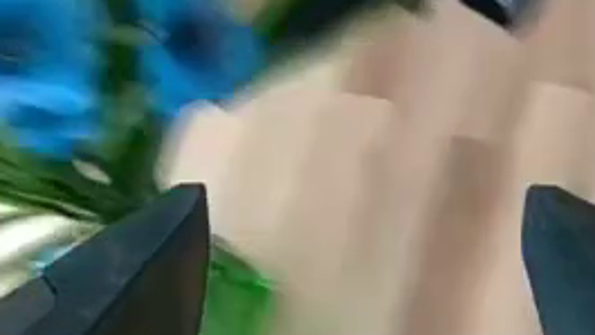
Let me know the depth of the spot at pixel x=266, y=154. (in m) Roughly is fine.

Roughly 0.48 m from the viewpoint.

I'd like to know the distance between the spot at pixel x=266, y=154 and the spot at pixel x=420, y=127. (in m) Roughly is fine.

0.10 m or so.

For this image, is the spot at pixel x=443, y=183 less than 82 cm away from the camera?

Yes

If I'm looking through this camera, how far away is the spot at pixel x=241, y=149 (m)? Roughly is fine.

It's about 0.49 m away.

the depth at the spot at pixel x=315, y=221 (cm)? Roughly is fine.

I'd estimate 45 cm.

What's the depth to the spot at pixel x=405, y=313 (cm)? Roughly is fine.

That's 41 cm.

